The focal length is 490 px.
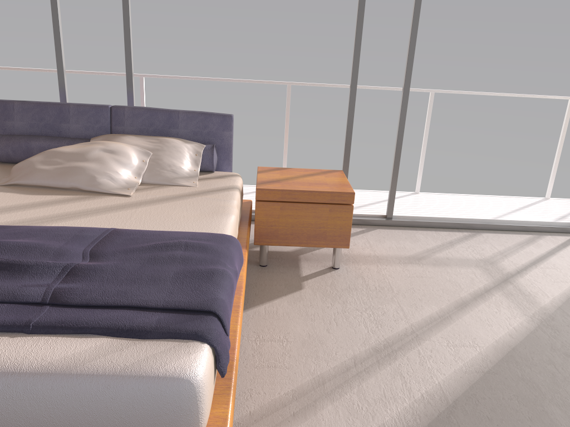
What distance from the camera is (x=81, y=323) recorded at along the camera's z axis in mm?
1526

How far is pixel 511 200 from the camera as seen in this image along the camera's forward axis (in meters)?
4.84

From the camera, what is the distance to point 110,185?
111 inches

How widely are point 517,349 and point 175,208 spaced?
1941mm

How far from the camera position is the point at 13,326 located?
1.50 m

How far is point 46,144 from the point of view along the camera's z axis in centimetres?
323

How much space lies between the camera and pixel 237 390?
7.07ft

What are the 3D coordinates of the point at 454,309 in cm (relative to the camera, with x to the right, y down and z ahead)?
(100, 57, 292)

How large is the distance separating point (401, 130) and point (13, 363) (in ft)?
10.7

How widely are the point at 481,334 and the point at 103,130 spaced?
107 inches

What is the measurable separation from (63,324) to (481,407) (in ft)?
5.64

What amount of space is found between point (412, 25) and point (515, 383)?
2610mm

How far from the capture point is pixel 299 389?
218cm

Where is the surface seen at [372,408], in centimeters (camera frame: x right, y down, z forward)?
(37, 83, 209)

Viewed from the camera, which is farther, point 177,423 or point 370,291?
point 370,291

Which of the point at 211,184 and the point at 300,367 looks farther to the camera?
the point at 211,184

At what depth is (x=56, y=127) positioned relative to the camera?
11.1 ft

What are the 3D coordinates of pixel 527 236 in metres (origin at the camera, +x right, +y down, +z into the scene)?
(2.04, 0.19, 4.16)

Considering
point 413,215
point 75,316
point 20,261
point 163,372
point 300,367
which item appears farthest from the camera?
point 413,215

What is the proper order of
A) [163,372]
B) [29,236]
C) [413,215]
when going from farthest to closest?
[413,215]
[29,236]
[163,372]

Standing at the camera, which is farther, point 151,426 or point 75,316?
point 75,316

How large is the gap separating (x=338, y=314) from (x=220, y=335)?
51.9 inches

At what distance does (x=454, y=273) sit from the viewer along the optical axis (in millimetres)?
3384
